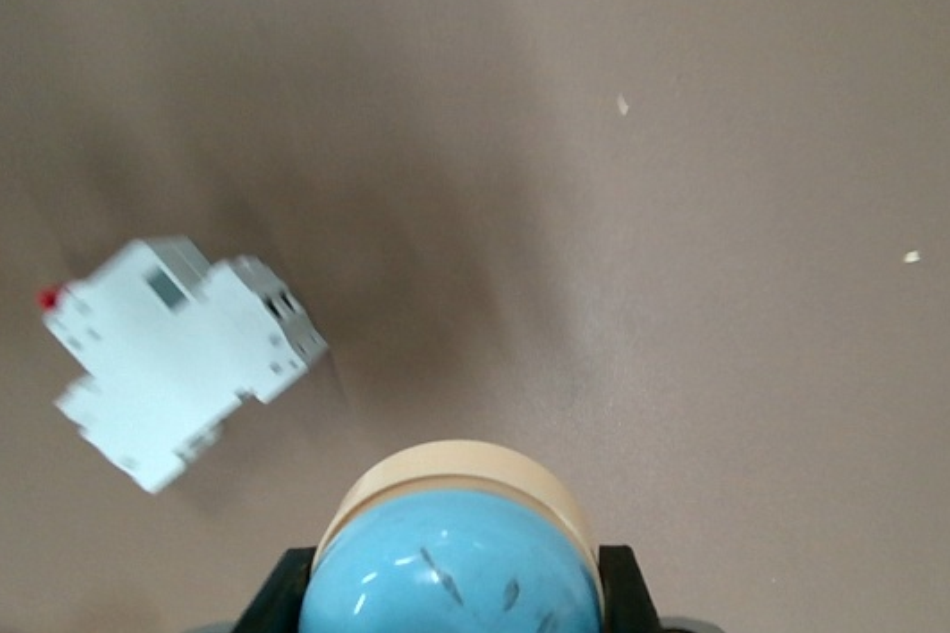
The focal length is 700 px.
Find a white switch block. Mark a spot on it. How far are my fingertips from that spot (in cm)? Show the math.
Where the fingertips would meet: pixel (457, 574), depth ≈ 16.4 cm
White switch block: pixel (179, 338), depth ≈ 22.8 cm
Forward = object depth − fingertip depth = 22.8 − 16.4 = 6.4 cm
Right of the fingertips ≈ -9.6 cm
Down from the fingertips ≈ -5.4 cm
Distance = √(forward² + right² + down²) = √(6.4² + (-9.6)² + (-5.4)²) = 12.7 cm
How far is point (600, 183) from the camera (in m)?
0.260
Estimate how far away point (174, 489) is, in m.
0.272
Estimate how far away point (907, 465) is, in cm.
28.4
